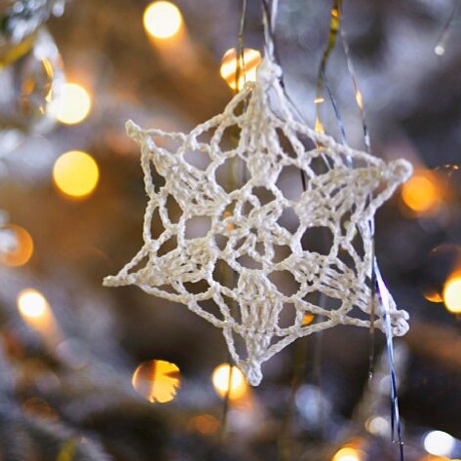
End to end, the white snowflake ornament at (x=261, y=227) spans about 0.091 meters.
